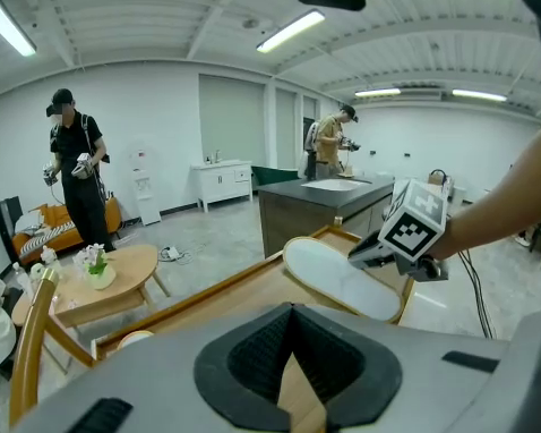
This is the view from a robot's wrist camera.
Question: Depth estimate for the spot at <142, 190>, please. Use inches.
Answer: 92.1

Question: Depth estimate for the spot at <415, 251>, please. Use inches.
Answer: 7.0

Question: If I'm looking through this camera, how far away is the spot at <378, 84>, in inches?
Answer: 118.3

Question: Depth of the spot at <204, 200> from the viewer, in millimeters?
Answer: 2847

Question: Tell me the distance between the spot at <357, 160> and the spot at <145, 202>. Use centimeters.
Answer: 569.3

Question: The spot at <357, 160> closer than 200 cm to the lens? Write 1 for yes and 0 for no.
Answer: 0

